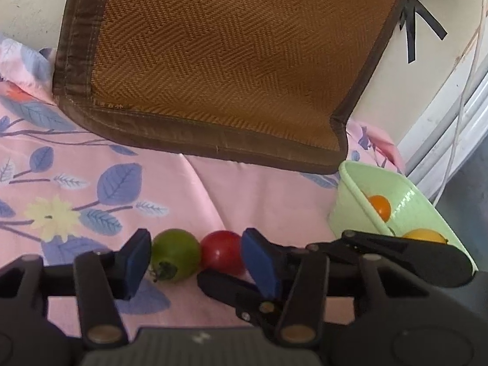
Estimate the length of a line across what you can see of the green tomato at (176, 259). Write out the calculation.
Physical size ≈ 2.8 cm
Endpoints: (176, 228), (176, 281)
Size in the image = 281 - 228 = 53 px
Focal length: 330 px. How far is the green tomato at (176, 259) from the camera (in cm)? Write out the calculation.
Depth = focal length · physical size / size in the image = 330 · 2.8 / 53 = 17.4 cm
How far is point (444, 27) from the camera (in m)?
0.41
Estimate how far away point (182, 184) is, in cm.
24.4
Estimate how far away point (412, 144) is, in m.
0.57
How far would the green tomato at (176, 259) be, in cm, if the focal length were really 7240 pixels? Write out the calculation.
Depth = focal length · physical size / size in the image = 7240 · 2.8 / 53 = 382.5 cm
